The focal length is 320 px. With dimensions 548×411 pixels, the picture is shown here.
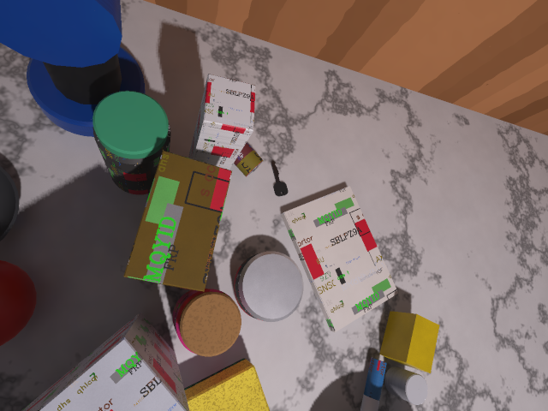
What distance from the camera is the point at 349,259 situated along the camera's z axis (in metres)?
0.46

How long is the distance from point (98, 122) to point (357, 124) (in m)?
0.40

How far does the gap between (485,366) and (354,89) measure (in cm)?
50.3

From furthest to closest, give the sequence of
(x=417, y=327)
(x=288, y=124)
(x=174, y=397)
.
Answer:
1. (x=288, y=124)
2. (x=417, y=327)
3. (x=174, y=397)

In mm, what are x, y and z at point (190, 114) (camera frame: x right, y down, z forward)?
(-116, -127, 443)

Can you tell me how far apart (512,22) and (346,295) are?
44.6 cm

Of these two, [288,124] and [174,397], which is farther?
[288,124]

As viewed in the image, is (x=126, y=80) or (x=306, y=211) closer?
(x=126, y=80)

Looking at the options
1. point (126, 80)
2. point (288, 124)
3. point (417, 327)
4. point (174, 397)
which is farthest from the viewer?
point (288, 124)

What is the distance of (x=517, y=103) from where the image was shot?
0.61 meters

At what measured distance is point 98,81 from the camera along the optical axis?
33.5 cm

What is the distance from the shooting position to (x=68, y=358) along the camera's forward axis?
335 millimetres

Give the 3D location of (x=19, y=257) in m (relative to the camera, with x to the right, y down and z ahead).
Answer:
(-0.272, 0.055, 0.340)

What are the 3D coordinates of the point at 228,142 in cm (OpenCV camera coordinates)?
(-4.0, -5.5, 28.0)

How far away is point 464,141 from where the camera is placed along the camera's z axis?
0.62m

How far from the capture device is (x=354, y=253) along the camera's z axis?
46.4 cm

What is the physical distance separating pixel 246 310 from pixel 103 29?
12.18 inches

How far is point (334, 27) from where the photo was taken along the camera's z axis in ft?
1.57

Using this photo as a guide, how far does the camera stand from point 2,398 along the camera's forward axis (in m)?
0.31

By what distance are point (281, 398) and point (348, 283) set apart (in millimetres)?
170

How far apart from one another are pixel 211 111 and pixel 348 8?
0.32m

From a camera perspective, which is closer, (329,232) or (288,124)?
(329,232)

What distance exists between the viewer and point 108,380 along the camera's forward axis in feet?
0.59
